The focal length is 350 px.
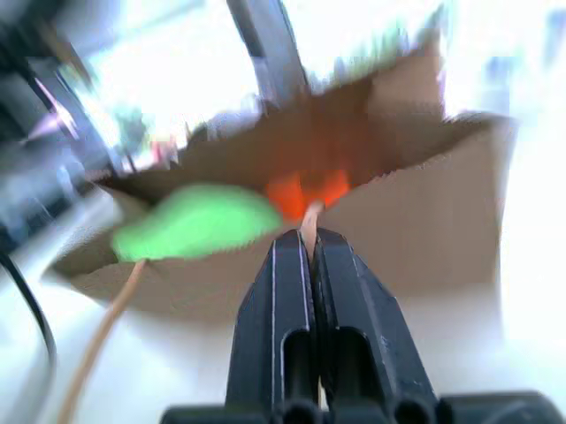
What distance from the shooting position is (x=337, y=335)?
61 mm

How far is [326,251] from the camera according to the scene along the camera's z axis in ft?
0.259

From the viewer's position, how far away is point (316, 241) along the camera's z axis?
8.7cm

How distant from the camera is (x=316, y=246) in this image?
85mm

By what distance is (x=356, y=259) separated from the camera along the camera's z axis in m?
0.080

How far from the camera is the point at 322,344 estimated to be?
0.214 feet

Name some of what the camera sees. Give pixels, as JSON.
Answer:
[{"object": "orange plush toy", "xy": [305, 193]}, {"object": "green plush toy", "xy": [190, 230]}]

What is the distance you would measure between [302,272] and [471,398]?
0.117ft

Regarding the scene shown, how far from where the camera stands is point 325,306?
0.066 meters

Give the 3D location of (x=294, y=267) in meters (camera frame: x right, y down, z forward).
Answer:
(0.003, 0.012, 0.075)

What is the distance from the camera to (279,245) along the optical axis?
0.086 meters

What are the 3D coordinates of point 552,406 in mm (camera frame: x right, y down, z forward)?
(43, 31, 54)
